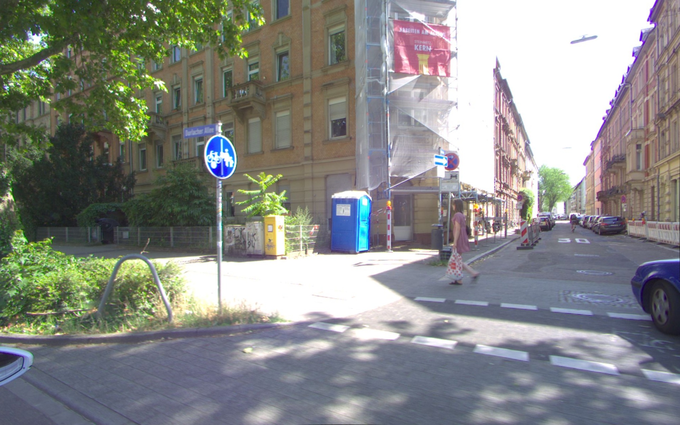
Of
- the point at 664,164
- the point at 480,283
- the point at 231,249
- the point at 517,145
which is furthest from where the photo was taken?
the point at 517,145

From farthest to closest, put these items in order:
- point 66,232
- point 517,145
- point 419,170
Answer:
point 517,145 > point 66,232 > point 419,170

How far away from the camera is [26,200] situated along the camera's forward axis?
72.9 feet

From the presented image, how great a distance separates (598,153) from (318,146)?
7114 cm

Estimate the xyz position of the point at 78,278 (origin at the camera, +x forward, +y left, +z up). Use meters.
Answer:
(5.17, 3.90, -0.85)

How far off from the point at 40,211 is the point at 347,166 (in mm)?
19180

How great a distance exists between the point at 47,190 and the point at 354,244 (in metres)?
20.4

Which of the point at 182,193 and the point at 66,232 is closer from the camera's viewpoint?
the point at 182,193

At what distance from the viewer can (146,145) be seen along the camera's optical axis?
26.7 meters

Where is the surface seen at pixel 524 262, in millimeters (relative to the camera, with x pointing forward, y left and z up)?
(11925, -6301, -1430)

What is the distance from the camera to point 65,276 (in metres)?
5.11

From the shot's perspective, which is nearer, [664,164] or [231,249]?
[231,249]

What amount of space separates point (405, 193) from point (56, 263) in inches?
487

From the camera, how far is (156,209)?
15169mm

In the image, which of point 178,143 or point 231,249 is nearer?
point 231,249

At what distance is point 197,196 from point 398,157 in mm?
8806

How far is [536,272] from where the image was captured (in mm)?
9574

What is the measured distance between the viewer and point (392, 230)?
1661cm

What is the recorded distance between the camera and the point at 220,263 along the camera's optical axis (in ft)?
34.6

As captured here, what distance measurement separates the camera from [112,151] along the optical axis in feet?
96.3

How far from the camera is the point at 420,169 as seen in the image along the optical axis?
14.0 meters

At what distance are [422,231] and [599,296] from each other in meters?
10.8

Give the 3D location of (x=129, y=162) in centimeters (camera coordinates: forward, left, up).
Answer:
(2766, 1679, 436)
